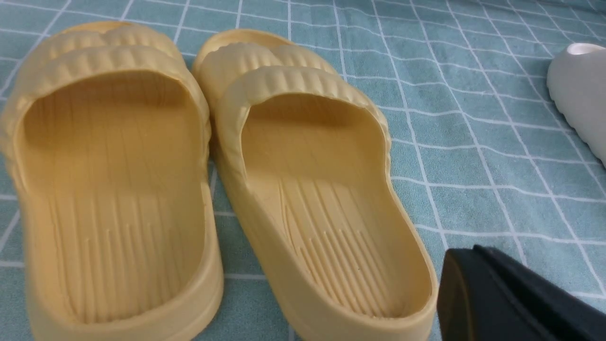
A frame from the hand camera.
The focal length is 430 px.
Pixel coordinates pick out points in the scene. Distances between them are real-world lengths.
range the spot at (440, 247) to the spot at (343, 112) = 9.8 centimetres
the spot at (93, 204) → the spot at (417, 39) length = 34.2 centimetres
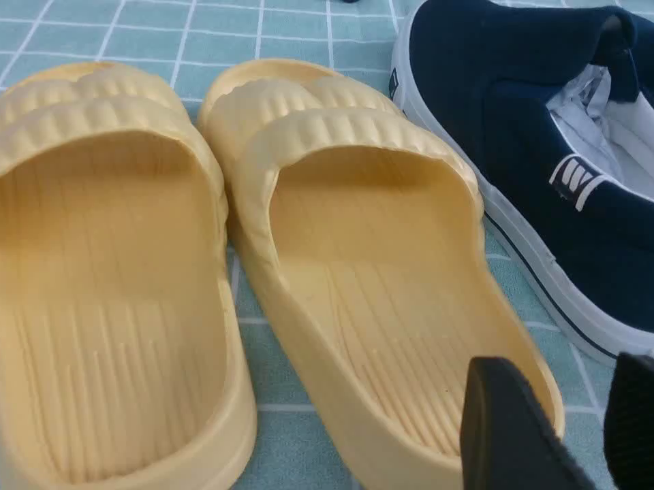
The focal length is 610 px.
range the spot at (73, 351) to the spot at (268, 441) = 7.4 centimetres
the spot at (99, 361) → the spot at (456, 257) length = 14.2 centimetres
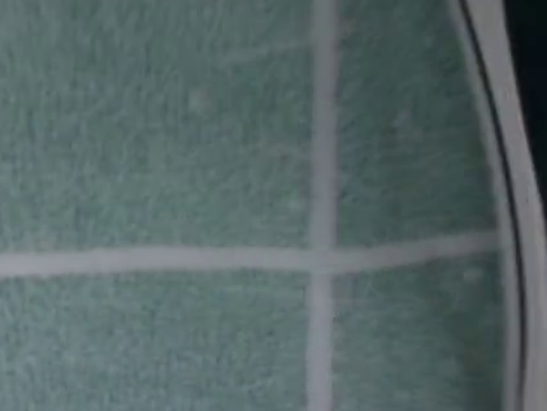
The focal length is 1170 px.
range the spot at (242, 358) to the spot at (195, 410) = 0.9 centimetres
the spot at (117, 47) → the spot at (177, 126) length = 1.2 centimetres
